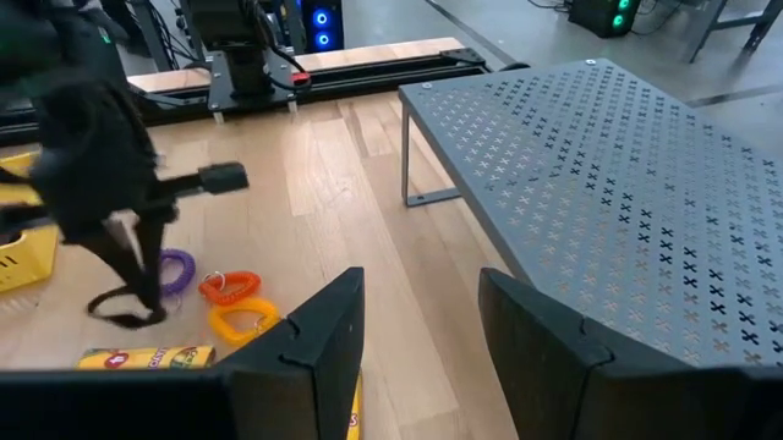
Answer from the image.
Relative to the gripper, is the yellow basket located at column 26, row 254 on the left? yes
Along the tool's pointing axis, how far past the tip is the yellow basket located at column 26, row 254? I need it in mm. 211 mm
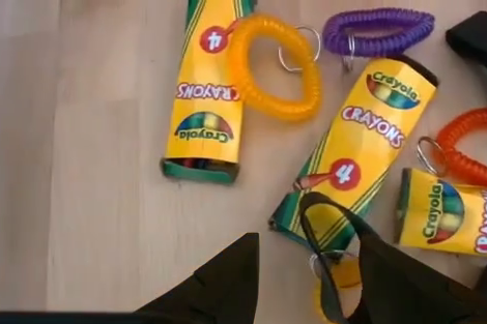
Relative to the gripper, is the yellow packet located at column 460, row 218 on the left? no
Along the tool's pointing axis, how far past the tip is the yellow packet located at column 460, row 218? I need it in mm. 34 mm
